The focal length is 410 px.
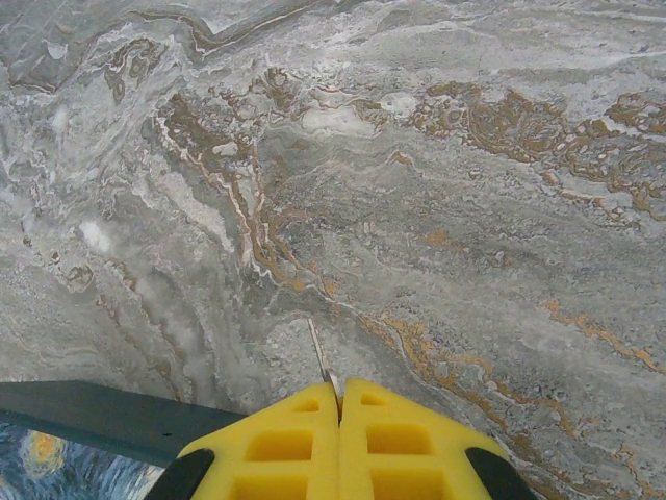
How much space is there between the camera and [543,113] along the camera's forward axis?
6.12 inches

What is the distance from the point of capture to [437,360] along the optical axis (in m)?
0.147

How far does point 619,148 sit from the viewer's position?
142 millimetres

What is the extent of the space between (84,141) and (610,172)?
0.295 m

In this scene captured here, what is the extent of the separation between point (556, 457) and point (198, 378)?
0.144 m

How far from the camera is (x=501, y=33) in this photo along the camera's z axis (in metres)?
0.171

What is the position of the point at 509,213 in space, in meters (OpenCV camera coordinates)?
(0.065, -0.014, 0.151)

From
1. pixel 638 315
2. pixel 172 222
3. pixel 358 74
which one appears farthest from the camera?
pixel 172 222

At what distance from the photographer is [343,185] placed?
182 mm

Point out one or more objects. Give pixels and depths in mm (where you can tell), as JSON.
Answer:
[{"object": "box", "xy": [83, 419]}, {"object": "key", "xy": [319, 356], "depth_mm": 161}]

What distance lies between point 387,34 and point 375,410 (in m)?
0.179

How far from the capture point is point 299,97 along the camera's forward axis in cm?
20.5

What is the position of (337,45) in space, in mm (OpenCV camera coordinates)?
(2, -104, 205)

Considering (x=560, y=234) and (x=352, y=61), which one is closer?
(x=560, y=234)

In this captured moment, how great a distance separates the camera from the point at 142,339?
0.203 m

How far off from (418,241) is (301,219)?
0.055m

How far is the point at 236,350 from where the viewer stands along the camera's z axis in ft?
0.592

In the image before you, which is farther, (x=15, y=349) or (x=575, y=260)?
(x=15, y=349)
